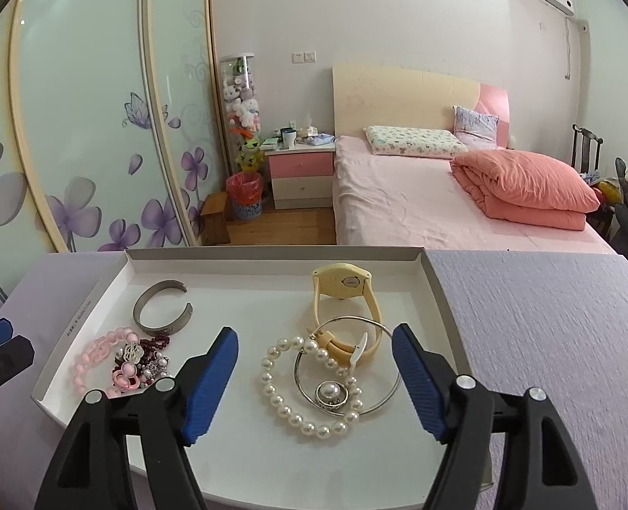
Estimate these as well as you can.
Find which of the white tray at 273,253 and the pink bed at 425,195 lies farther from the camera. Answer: The pink bed.
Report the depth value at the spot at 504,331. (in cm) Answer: 19.0 centimetres.
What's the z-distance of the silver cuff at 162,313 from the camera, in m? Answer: 0.226 metres.
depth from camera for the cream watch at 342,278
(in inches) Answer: 8.3 inches.
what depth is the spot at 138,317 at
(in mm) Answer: 215 millimetres.
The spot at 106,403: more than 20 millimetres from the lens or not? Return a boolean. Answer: True
